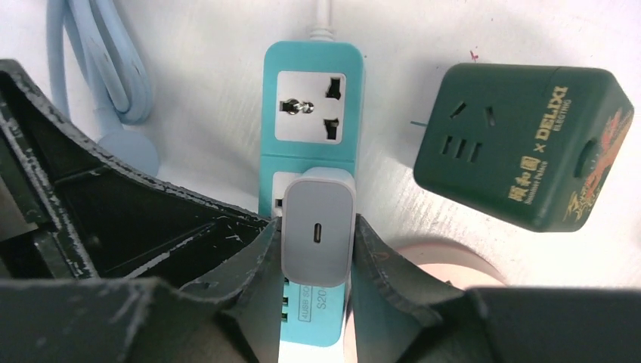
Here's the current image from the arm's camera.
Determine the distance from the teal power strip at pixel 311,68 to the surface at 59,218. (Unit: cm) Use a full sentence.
The distance separating the teal power strip at pixel 311,68 and the surface at 59,218 is roughly 11.4 cm.
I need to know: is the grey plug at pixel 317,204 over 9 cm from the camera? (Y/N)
Y
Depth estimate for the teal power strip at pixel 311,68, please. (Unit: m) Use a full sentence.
The depth of the teal power strip at pixel 311,68 is 0.154 m.
